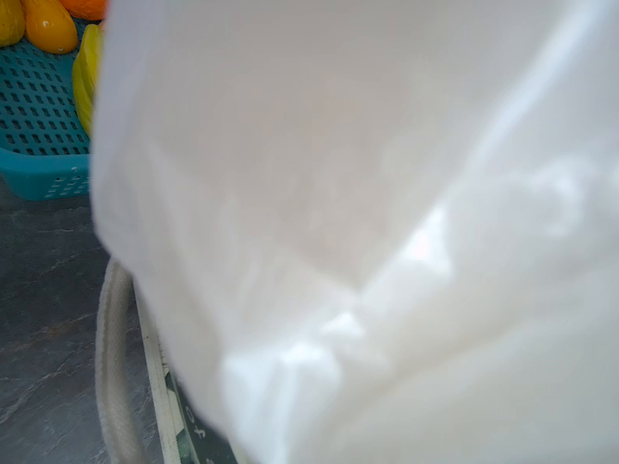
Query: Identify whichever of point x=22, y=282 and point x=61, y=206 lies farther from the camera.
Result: My answer is point x=61, y=206.
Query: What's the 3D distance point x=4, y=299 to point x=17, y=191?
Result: About 8.6 centimeters, straight-line.
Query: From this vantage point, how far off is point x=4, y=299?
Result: It's about 20.0 centimeters away.
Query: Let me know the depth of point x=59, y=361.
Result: Estimated at 20.8 centimeters.
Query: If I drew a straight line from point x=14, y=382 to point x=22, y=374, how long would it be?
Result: It's about 0.6 centimeters.
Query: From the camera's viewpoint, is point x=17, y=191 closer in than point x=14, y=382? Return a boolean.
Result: false
